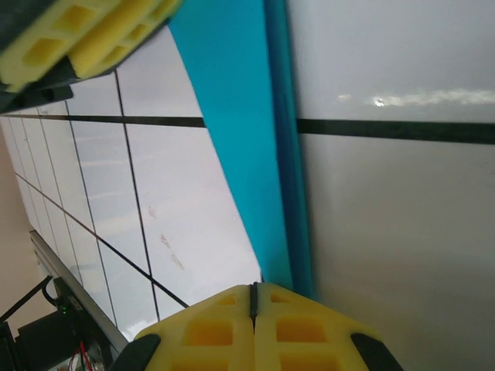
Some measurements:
<question>Sideways move to line up with the paper near 239,115, please. [cm]</question>
<answer>0.5 centimetres left</answer>
<question>Range to the paper near 239,115?
a: 86.8 centimetres
b: 19.5 centimetres
c: 41.2 centimetres
d: 9.3 centimetres</question>
<answer>d</answer>
<question>How much higher or lower than the tool line is the paper near 239,115, as seen by the wrist camera?
a: 5.1 centimetres up
b: 5.1 centimetres down</question>
<answer>a</answer>
